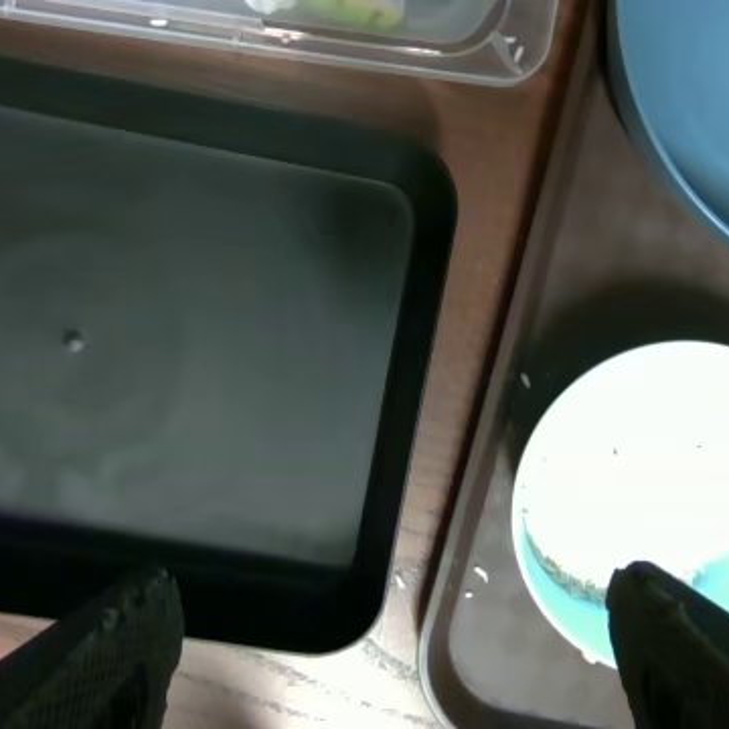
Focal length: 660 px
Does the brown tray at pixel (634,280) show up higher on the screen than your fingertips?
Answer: Yes.
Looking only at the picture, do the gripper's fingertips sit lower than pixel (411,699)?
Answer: No.
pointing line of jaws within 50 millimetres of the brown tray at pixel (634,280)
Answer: no
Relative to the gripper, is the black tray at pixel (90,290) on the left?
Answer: yes
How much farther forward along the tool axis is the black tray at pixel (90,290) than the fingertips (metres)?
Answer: 0.176 metres more.
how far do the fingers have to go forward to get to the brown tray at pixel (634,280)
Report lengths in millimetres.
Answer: About 193 millimetres, forward only.
